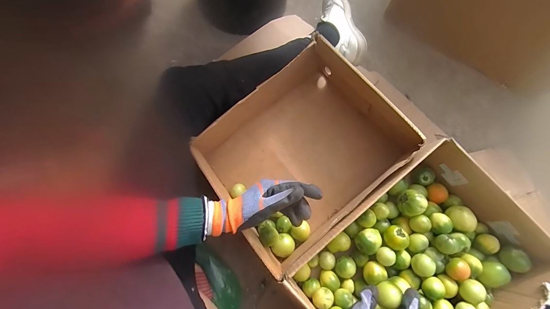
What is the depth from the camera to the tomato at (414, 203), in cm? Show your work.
Edges: (396, 203), (428, 203)
True span parallel to the image plane ≈ 5.7 cm
Apparent span = 428 - 396 = 32 px
Focal length ≈ 270 px
Distance from the camera = focal length * true span / apparent span = 270 * 5.7 / 32 = 48.1 cm
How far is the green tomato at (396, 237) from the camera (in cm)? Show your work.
Edges: (383, 237), (409, 237)
True span parallel to the image plane ≈ 4.5 cm
Apparent span = 409 - 383 = 26 px
Distance from the camera = focal length * true span / apparent span = 270 * 4.5 / 26 = 46.7 cm
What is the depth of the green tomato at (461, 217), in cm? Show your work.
Edges: (454, 205), (471, 232)
True span parallel to the image plane ≈ 5.7 cm
Apparent span = sqrt((471 - 454)^2 + (232 - 205)^2) = 32 px
Distance from the camera = focal length * true span / apparent span = 270 * 5.7 / 32 = 48.1 cm
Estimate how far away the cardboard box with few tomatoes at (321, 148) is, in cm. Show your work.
Edges: (244, 238), (389, 101)
True span parallel to the image plane ≈ 37.5 cm
Apparent span = sqrt((389 - 244)^2 + (238 - 101)^2) = 199 px
Distance from the camera = focal length * true span / apparent span = 270 * 37.5 / 199 = 50.9 cm
